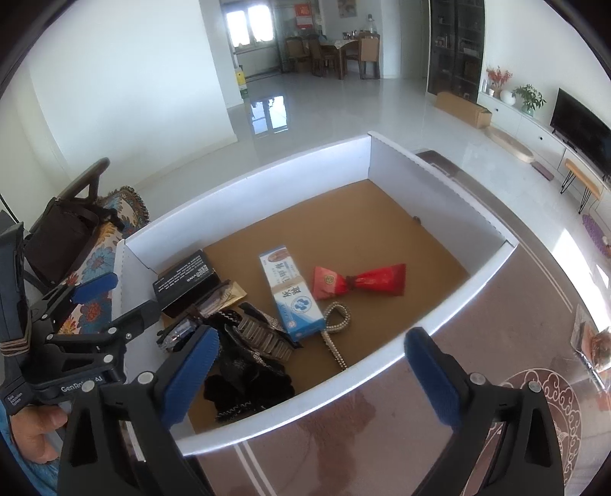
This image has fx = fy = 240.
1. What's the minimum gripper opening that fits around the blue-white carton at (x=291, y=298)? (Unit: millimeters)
around 44 mm
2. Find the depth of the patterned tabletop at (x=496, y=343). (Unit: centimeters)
around 23.8 cm
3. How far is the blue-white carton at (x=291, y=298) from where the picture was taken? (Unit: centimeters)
around 28.1 cm
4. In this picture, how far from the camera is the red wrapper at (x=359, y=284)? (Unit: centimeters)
around 31.1 cm
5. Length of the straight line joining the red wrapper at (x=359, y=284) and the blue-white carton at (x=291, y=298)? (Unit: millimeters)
around 94 mm
